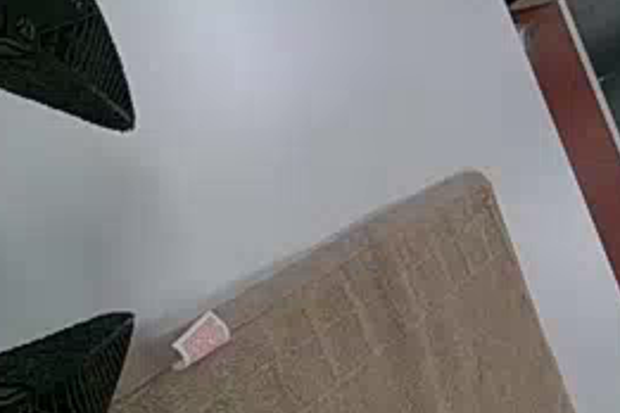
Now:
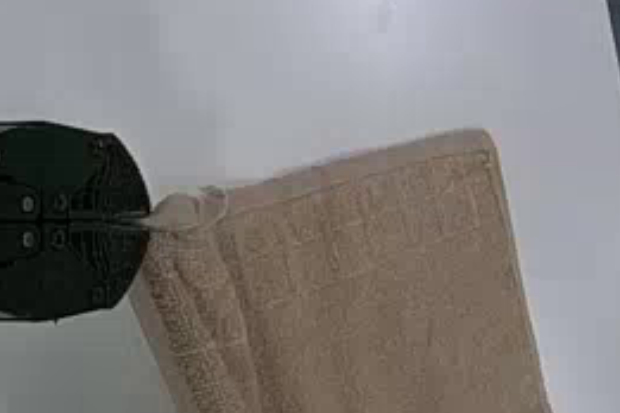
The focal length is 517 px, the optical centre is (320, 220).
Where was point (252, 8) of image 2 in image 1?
[254, 84]
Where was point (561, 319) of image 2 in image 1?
[563, 331]
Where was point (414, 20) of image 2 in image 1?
[390, 77]
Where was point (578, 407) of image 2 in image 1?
[595, 410]
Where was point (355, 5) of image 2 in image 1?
[340, 70]
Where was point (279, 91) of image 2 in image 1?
[295, 164]
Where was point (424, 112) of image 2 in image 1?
[418, 163]
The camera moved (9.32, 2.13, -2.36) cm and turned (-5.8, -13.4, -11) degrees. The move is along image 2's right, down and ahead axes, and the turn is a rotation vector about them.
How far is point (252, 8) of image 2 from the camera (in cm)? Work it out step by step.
In image 1: (254, 84)
Lens distortion: small
Corrected for the turn = (254, 84) rotated by (5.8, 13.4, 11) degrees = (408, 27)
Shift in x = 408 − 252 = 156 px
Pixels from centre = 408 − 320 = 88 px
Depth = (focal length × move right − pixels from centre × move ahead) ÷ shift = (517 × 9.32 − 88 × (-2.36)) ÷ 156 = (4818.44 − (-207.68)) ÷ 156 = 5026.12 ÷ 156 = 32.2 cm
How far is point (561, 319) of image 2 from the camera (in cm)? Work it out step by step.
In image 1: (563, 331)
Lens distortion: small
Corrected for the turn = (563, 331) rotated by (5.8, 13.4, 11) degrees = (698, 352)
Shift in x = 698 − 561 = 137 px
Pixels from centre = 698 − 320 = 378 px
Depth = (focal length × move right − pixels from centre × move ahead) ÷ shift = (517 × 9.32 − 378 × (-2.36)) ÷ 137 = (4818.44 − (-892.08)) ÷ 137 = 5710.52 ÷ 137 = 41.7 cm
